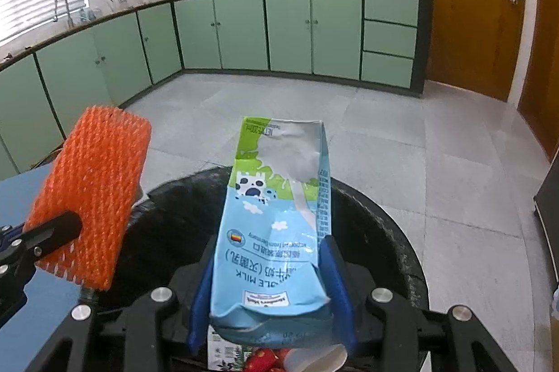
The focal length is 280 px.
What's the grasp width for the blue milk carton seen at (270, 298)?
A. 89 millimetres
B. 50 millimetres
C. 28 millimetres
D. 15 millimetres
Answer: B
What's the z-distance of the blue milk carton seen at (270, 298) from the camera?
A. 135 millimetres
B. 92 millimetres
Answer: B
